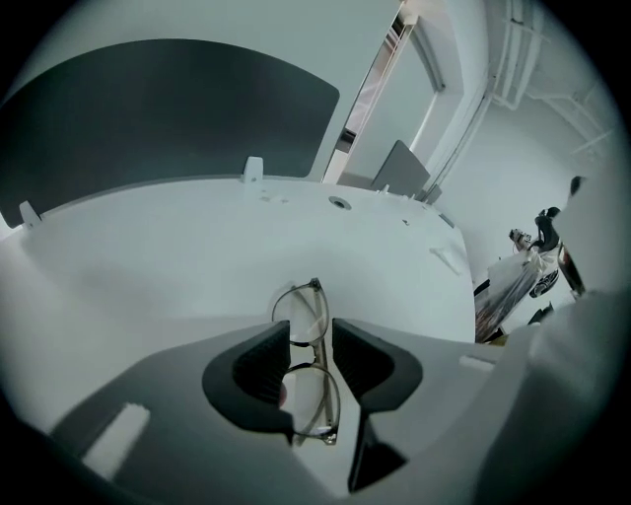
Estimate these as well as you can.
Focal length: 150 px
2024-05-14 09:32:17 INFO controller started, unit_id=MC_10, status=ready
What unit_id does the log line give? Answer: MC_10
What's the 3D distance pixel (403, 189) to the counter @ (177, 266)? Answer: About 1077mm.
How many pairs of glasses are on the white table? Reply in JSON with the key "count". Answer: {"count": 1}
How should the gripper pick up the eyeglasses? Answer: Gently, by the frame, without pressing the lenses.
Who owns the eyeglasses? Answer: The photo can't tell me who owns the eyeglasses.
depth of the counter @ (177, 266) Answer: About 133mm.
